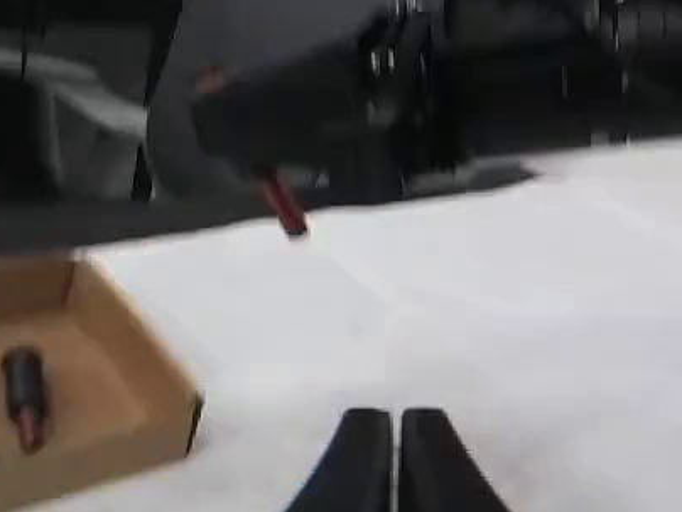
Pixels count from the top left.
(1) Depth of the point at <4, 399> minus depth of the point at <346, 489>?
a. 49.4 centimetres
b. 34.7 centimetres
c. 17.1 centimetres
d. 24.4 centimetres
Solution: b
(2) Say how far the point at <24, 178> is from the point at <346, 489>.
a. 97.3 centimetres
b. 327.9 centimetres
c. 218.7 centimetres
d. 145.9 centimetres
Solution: c
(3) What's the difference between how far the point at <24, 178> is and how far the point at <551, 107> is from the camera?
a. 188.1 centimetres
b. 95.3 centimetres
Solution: a
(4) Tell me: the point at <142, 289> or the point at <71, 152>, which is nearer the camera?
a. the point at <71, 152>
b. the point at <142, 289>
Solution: b
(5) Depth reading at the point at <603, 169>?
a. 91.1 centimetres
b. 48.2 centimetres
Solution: a
